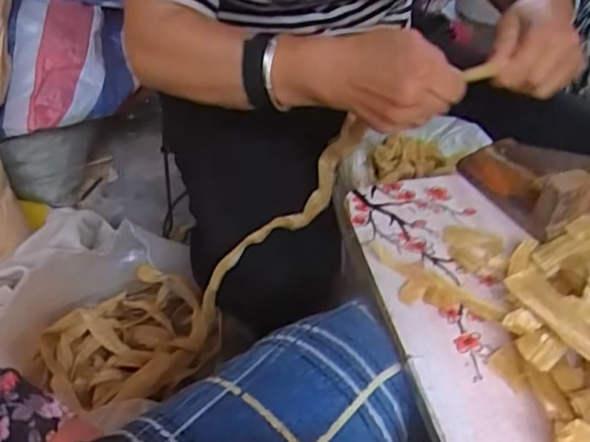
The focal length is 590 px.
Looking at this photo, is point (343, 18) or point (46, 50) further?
point (46, 50)

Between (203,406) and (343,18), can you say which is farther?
(343,18)

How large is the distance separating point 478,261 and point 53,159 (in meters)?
0.929

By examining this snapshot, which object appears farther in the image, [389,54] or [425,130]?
[425,130]

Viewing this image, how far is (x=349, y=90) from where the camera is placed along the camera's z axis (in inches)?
19.54

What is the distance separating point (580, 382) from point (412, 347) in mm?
104

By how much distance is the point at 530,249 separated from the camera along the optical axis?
0.467m

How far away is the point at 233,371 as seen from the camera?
40.9 centimetres

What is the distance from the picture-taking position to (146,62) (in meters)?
0.583

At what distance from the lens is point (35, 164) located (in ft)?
3.657

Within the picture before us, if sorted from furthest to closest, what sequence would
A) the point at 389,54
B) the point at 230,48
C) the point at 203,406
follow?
the point at 230,48
the point at 389,54
the point at 203,406

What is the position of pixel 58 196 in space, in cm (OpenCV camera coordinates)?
(-47.2, -5.0, 115.5)

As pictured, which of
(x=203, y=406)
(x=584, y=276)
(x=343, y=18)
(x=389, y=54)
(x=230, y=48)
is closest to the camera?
(x=203, y=406)

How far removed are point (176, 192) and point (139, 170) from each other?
152 millimetres

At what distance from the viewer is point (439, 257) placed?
0.473 m

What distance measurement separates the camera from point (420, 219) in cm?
50.8

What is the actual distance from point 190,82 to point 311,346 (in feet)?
0.997

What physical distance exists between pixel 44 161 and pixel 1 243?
25.5 centimetres

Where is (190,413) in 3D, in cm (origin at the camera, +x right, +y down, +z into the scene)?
(-6.9, 12.7, 38.6)

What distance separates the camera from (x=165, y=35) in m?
0.565

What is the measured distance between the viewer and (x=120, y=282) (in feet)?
2.891

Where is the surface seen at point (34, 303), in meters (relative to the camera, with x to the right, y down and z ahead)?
(-0.359, 0.114, 0.797)

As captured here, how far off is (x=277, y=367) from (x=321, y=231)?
0.951 feet
